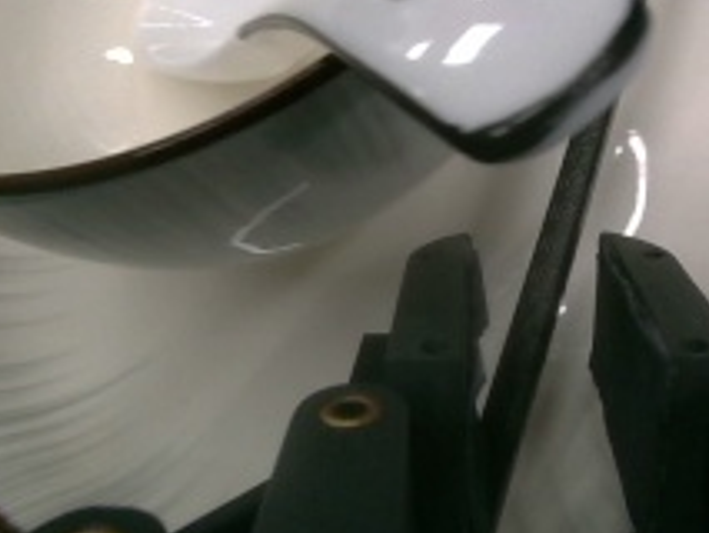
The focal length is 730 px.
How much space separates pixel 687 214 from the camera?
0.403ft

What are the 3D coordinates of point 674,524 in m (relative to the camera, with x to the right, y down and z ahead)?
(0.033, 0.027, 0.071)

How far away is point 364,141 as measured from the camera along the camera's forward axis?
3.33 inches

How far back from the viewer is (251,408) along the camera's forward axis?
0.133 meters

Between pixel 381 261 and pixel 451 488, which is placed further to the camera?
pixel 381 261

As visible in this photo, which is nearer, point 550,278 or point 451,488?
point 451,488

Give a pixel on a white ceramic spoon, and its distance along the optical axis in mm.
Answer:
[427, 14], 58 mm

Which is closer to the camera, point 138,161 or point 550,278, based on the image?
point 138,161

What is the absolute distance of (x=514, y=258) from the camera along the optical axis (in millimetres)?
131

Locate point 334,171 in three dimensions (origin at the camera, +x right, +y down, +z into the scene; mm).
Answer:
(-2, -11, 88)

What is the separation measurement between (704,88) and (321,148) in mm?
89

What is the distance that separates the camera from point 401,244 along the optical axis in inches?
5.46

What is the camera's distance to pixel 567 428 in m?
0.114

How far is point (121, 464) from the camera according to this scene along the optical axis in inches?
5.04

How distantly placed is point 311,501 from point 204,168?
37 mm

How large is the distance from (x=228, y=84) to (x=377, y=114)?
0.060 m

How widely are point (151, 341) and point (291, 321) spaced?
0.027 metres

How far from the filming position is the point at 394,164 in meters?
0.094
